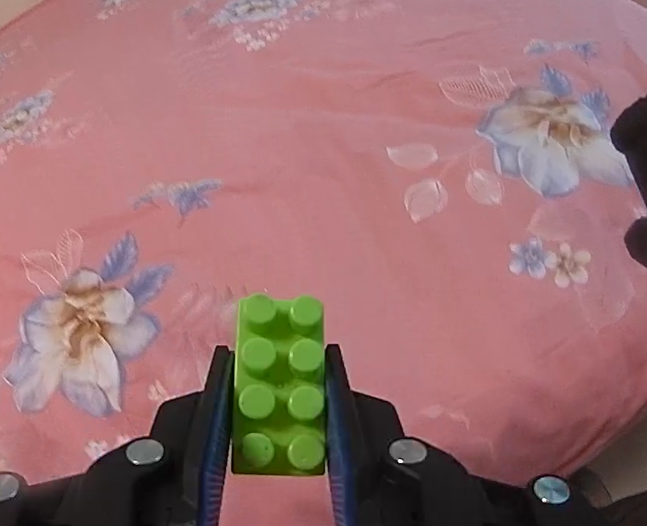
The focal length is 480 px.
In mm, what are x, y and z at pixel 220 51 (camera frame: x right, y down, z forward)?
(-189, -398, 818)

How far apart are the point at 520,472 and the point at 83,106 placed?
0.931 m

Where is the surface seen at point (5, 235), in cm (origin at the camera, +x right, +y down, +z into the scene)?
(-48.7, -3.9, 61.2)

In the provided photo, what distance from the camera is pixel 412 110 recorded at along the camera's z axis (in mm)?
595

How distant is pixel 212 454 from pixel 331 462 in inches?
1.02

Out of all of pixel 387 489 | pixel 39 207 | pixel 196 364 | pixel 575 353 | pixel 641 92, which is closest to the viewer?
pixel 387 489

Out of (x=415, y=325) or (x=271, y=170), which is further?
(x=271, y=170)

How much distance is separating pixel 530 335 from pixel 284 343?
0.333m

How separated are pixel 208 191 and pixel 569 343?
0.437 meters

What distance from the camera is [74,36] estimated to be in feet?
3.760

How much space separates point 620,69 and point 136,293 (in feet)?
2.419

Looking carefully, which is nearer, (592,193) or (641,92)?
(592,193)

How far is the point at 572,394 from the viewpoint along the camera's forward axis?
0.359m

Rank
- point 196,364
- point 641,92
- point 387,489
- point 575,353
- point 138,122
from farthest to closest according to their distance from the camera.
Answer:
point 138,122 > point 641,92 > point 196,364 > point 575,353 > point 387,489

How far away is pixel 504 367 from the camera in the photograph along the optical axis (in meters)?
0.371

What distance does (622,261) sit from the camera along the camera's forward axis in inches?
15.80

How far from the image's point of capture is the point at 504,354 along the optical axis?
376mm

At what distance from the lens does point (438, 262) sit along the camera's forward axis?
1.464 ft

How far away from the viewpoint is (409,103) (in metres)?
0.604

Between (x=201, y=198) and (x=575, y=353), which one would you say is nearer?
(x=575, y=353)

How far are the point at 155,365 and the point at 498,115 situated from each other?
49.1 cm

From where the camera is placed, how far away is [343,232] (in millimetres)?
496

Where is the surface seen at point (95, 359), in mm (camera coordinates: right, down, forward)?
(-234, 102, 446)
